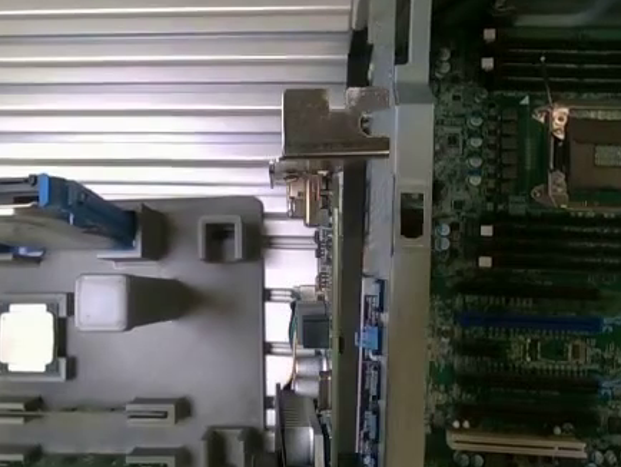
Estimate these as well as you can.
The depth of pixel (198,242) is 41.8 cm.
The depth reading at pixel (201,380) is 40.7 cm.
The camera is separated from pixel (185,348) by 41.0 cm.
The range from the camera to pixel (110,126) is 43.6 cm.
